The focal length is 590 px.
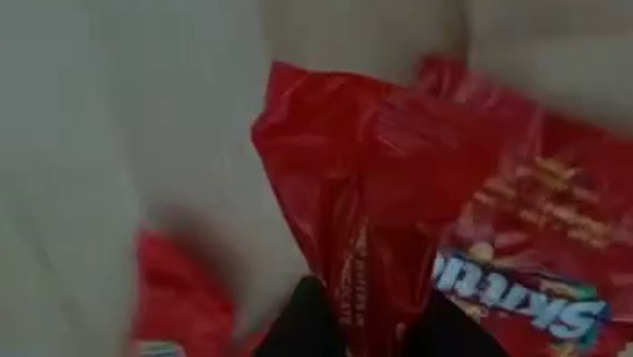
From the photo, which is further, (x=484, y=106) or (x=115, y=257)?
(x=115, y=257)

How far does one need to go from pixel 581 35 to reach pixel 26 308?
185 mm

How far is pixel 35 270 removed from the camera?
7.39 inches

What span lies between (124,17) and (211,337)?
0.09m

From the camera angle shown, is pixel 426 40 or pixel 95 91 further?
pixel 95 91

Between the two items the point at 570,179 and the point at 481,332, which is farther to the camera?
the point at 570,179

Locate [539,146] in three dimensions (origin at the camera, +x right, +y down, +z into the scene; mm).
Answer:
(46, -7, 125)

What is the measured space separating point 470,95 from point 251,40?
5.1 cm

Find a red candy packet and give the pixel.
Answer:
(373, 212)

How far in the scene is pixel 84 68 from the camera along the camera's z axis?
151mm

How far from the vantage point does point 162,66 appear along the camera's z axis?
14.6 centimetres

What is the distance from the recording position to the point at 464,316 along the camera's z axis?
85mm

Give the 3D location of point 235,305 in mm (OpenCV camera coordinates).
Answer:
(-24, 37, 174)

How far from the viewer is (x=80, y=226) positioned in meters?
0.17

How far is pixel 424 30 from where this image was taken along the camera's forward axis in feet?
0.42

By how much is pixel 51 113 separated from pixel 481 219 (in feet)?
0.38

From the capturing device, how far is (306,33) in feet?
0.44

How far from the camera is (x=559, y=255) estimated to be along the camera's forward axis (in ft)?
0.42
